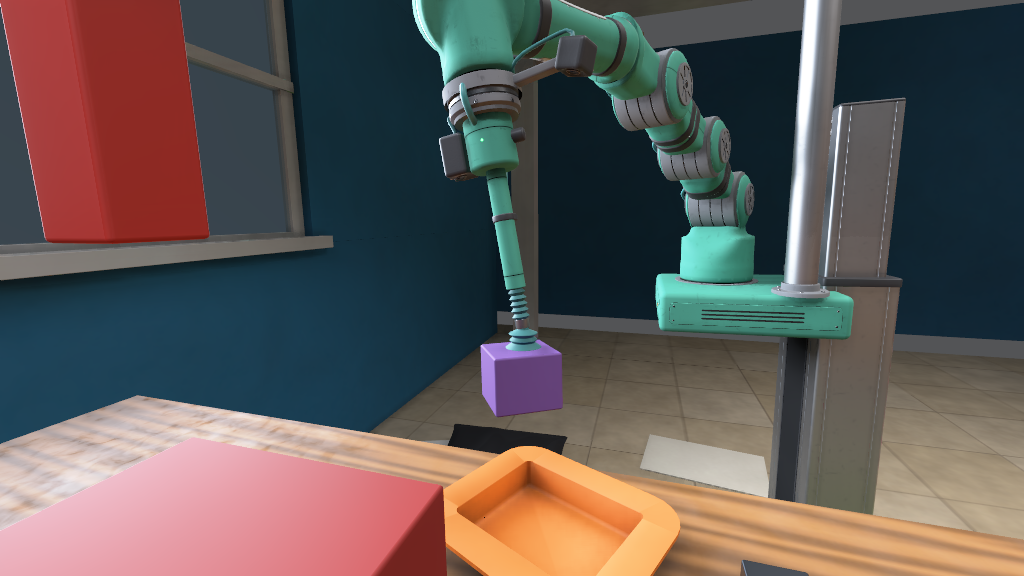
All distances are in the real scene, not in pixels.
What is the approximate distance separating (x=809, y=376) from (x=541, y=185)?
157.55 inches

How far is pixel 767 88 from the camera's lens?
3879 millimetres

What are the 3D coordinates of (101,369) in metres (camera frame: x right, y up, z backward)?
(-1.067, -0.212, -1.099)

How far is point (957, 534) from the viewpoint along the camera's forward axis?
0.422 metres

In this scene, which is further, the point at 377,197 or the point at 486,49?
the point at 377,197

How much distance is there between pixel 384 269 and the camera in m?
2.281

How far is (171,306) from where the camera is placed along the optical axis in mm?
1256

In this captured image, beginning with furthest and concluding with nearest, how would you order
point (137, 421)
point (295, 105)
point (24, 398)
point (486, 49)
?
point (295, 105) > point (24, 398) > point (137, 421) > point (486, 49)

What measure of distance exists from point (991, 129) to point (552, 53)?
16.542 feet

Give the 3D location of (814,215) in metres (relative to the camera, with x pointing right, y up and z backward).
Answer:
(0.527, 0.126, -0.737)

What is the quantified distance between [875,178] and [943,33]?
14.307 ft

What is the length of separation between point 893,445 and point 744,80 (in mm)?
3299

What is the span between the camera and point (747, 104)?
3.945m

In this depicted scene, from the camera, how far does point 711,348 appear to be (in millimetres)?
3530

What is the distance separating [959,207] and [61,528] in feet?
17.501

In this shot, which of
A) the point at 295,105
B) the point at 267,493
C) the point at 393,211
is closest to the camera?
the point at 267,493

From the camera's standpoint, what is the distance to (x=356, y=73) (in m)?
2.005

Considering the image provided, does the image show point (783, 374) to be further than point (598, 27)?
Yes

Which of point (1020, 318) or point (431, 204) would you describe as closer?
point (431, 204)

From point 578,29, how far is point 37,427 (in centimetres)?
142.6

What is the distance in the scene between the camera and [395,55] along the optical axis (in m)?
2.304

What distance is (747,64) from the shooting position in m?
3.895

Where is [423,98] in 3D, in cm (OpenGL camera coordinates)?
(-54.5, 116.7, -260.5)
